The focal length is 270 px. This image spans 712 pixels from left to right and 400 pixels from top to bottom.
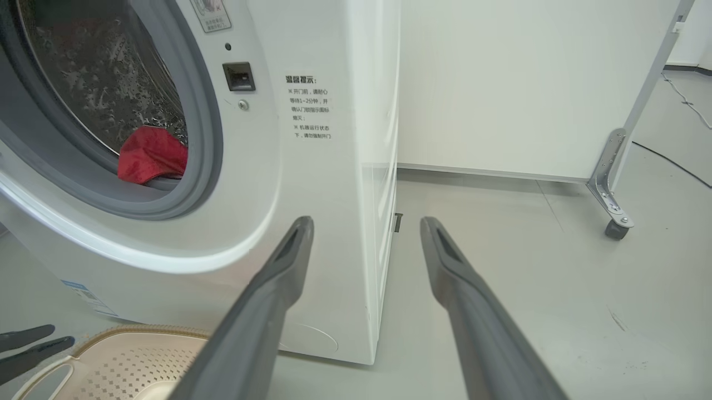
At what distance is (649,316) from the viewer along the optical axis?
49.6cm

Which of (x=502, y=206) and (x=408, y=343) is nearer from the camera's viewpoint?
(x=408, y=343)

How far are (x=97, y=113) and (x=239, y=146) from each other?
13.66 inches

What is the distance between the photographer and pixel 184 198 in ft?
0.953

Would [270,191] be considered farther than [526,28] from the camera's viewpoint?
No

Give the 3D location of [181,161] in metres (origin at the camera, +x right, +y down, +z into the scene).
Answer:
(-0.267, -0.056, 0.419)

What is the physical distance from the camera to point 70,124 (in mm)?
349

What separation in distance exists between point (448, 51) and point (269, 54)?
596 mm

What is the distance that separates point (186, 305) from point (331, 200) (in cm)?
33.3

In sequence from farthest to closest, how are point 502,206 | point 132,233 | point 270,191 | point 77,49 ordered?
1. point 502,206
2. point 77,49
3. point 132,233
4. point 270,191

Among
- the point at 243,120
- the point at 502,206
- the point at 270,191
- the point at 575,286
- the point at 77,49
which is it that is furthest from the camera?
the point at 502,206

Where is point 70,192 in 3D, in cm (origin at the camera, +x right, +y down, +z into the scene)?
(-35.3, -0.6, 32.6)

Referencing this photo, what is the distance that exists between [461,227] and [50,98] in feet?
2.642

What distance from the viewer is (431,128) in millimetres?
764

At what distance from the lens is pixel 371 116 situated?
22.1cm

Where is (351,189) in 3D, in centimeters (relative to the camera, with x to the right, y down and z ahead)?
(-0.2, -0.7, 22.6)

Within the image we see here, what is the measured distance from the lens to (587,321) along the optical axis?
1.638 ft

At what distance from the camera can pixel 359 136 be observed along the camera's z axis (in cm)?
20.1

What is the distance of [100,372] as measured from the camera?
0.371m

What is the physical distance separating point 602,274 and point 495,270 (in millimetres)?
236

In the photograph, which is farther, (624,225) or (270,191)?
(624,225)

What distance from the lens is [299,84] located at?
0.594 feet

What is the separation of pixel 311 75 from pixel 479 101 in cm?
64.1
